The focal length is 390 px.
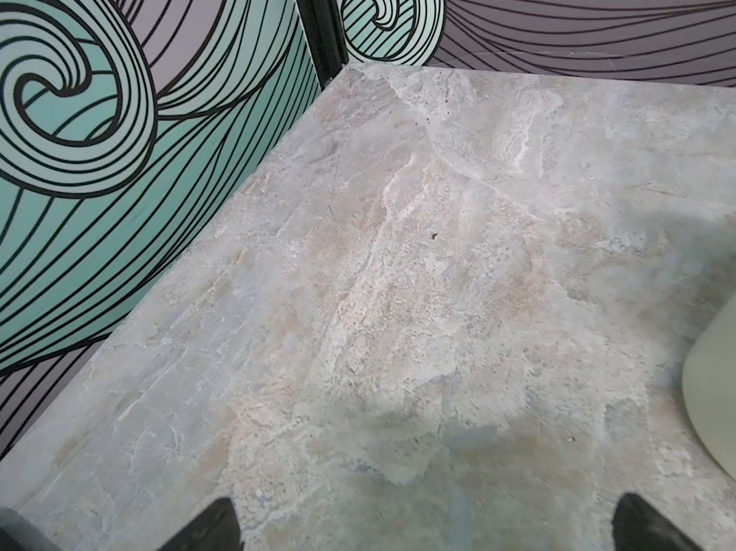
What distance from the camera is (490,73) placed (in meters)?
0.356

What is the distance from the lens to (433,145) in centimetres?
30.5

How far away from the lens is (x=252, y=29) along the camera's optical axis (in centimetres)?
36.9

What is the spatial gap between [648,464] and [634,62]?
34.6cm

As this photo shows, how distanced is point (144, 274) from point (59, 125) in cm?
10.2

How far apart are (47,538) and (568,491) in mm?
218

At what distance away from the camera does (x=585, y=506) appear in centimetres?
13.7

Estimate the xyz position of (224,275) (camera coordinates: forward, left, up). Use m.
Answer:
(0.259, 0.088, -0.001)

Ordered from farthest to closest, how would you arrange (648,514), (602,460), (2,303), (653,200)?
(2,303) → (653,200) → (602,460) → (648,514)

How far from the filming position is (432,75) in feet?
1.222

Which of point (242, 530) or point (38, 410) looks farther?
point (38, 410)

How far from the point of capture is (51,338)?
27.0 centimetres

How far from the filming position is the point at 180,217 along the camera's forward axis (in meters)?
0.338

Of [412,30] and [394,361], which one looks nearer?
[394,361]

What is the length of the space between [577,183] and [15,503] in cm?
34.1

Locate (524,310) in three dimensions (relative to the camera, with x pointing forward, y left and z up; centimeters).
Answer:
(19.7, -8.5, -1.8)

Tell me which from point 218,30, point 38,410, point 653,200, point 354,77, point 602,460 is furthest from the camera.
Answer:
point 354,77

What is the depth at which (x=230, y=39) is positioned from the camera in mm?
352

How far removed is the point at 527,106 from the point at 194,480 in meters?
0.330

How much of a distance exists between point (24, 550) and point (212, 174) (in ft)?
0.855

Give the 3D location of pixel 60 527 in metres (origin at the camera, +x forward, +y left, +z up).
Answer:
(0.181, 0.129, -0.101)

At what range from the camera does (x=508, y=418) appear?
165 mm

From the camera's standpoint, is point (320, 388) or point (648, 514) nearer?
point (648, 514)
